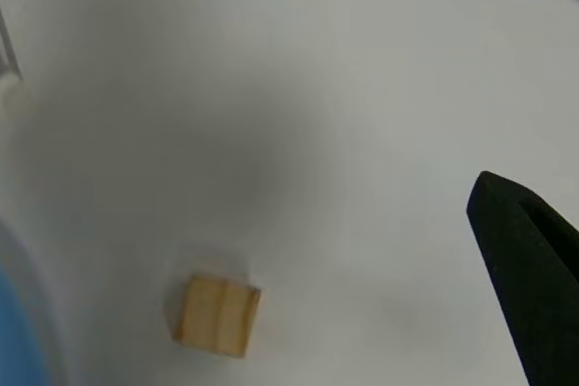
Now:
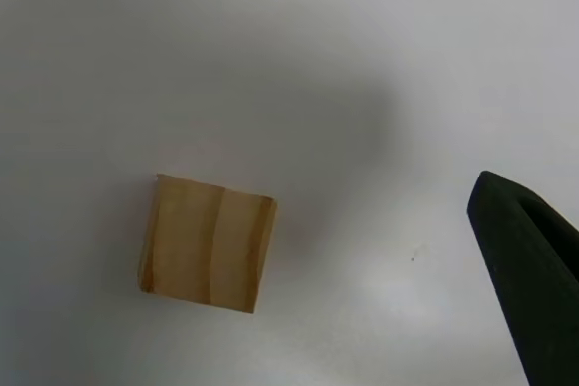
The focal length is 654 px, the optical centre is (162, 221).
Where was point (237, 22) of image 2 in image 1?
[245, 190]
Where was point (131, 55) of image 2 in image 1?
[180, 205]
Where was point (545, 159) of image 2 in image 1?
[443, 287]
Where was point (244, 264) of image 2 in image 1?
[239, 326]
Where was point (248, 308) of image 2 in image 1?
[241, 354]
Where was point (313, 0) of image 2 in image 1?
[292, 180]
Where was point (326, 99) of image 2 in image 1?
[299, 239]
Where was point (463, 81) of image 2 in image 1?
[386, 234]
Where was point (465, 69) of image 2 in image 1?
[388, 227]
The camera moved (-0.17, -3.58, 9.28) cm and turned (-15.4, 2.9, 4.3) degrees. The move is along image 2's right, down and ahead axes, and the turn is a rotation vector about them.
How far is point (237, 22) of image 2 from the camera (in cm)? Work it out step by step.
Same point in image 1: (245, 190)
Lens distortion: small
Without the rotation = (245, 190) rotated by (15.4, -2.9, -4.3) degrees = (205, 3)
Shift in x = 205 - 237 = -32 px
Pixels from centre = 205 - 162 = 43 px
Depth = (focal length * move right - pixels from centre * move ahead) / shift = (654 * (-0.17) - 43 * 9.28) / (-32) = (-111.18 - 399.04) / (-32) = -510.22 / (-32) = 15.9 cm
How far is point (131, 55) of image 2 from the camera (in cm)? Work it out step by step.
Same point in image 1: (180, 205)
Lens distortion: small
Without the rotation = (180, 205) rotated by (15.4, -2.9, -4.3) degrees = (139, 24)
Shift in y = 24 - 55 = -31 px
Pixels from centre = 24 - 221 = -197 px
Depth = (focal length * move down - pixels from centre * move ahead) / shift = (654 * (-3.58) - (-197) * 9.28) / (-31) = (-2341.32 - (-1828.16)) / (-31) = -513.16 / (-31) = 16.6 cm
